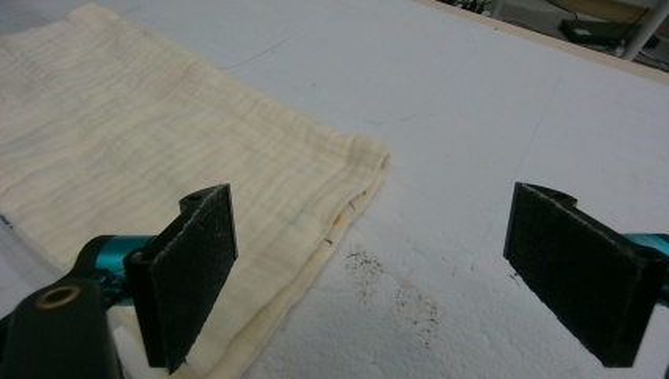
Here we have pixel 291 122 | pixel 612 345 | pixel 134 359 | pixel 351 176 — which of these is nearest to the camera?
pixel 612 345

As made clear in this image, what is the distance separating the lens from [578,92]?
263mm

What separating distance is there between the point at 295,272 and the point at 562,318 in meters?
0.10

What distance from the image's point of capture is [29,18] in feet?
0.95

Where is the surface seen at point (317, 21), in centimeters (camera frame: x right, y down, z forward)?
(-1.5, -15.4, 31.5)

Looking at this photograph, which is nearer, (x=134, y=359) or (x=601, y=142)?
(x=134, y=359)

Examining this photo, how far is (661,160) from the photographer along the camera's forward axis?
0.22 m

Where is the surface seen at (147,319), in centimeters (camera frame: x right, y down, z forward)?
(-3.5, 2.4, 6.4)

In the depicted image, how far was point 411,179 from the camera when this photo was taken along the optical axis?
0.637ft

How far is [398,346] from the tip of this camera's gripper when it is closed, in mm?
63

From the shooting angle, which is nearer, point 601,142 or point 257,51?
point 601,142

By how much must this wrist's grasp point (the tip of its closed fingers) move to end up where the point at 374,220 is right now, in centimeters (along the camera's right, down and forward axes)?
(1.2, 0.9, 6.2)

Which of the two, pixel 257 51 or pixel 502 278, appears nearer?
pixel 502 278

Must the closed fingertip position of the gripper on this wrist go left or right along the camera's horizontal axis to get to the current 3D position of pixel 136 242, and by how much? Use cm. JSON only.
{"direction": "left", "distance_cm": 5.3}

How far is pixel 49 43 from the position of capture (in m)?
0.27

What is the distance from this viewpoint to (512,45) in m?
0.31

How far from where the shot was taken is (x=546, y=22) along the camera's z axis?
6.197ft

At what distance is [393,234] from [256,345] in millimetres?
80

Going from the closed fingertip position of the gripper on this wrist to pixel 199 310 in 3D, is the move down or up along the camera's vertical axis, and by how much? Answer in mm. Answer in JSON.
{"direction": "down", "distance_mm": 21}

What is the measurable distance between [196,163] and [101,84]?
11.0 cm

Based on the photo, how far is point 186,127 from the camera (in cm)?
21.2

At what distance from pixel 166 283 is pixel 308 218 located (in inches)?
4.27

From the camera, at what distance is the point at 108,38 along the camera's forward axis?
0.908 ft

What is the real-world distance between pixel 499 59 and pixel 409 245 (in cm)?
21.0

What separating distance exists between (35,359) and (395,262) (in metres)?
0.13

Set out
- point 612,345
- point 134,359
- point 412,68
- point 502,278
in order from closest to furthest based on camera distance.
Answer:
point 612,345 < point 134,359 < point 502,278 < point 412,68

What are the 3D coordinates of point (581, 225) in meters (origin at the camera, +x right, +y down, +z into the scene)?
(0.052, 0.008, 0.072)
